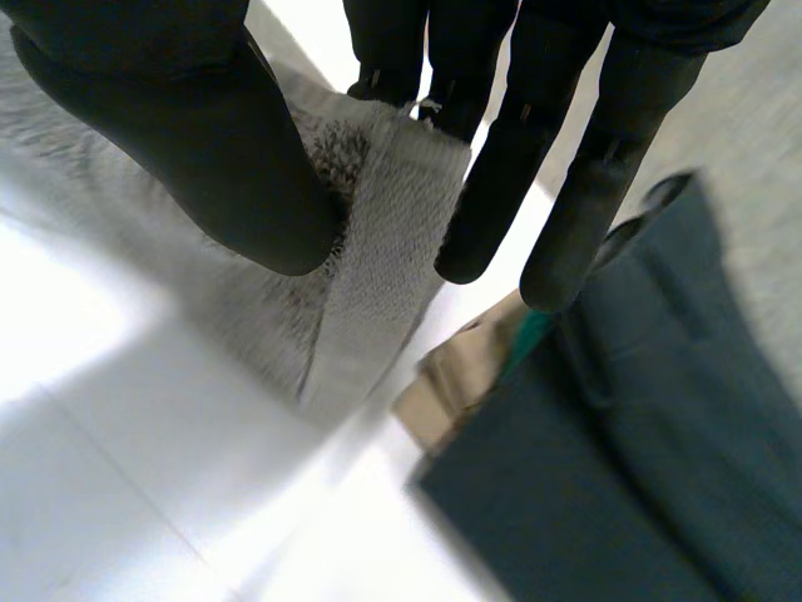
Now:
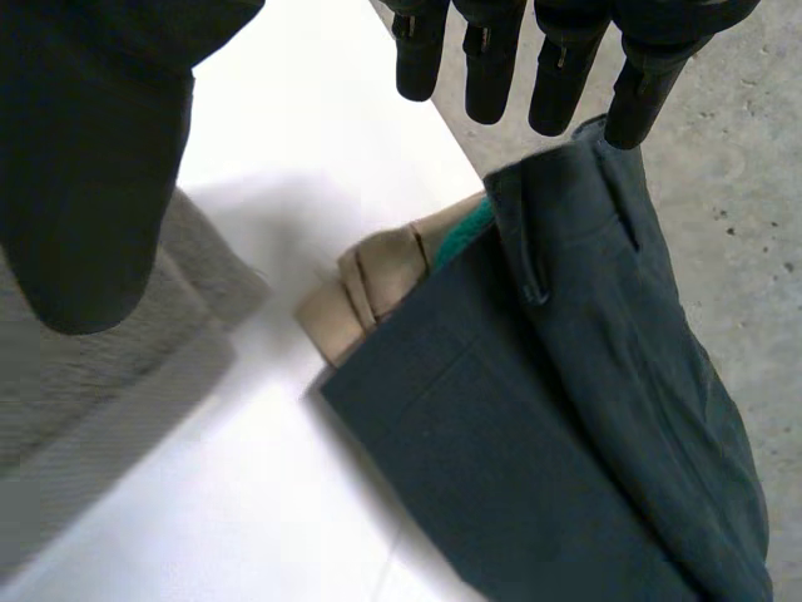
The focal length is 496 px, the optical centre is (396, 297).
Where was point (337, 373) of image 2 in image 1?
[434, 466]
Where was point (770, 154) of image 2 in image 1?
out of view
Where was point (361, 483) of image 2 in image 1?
[461, 561]
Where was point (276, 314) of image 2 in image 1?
[377, 413]
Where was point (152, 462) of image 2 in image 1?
[287, 559]
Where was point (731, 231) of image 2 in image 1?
out of view
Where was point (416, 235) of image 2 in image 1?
[495, 329]
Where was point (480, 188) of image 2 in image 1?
hidden
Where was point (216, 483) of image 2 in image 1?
[336, 573]
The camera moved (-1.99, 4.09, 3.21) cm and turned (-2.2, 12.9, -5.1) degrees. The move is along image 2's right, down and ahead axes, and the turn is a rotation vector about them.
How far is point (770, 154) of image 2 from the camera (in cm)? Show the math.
Match in image 1: out of view, so can't triangulate
Estimated depth ≈ 50.1 cm
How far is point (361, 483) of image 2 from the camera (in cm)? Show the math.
Match in image 1: (461, 561)
Lens distortion: small
With the camera's turn undone = (461, 561) rotated by (2.2, -12.9, 5.1) degrees = (326, 537)
Disparity in y = 537 - 483 = 54 px
Pixels from centre = 537 - 297 = 240 px
Depth = (focal length · move down - pixels from centre · move ahead) / disparity = (496 · 4.09 - 240 · 3.21) / 54 = (2028.64 - 770.4) / 54 = 1258.24 / 54 = 23.3 cm
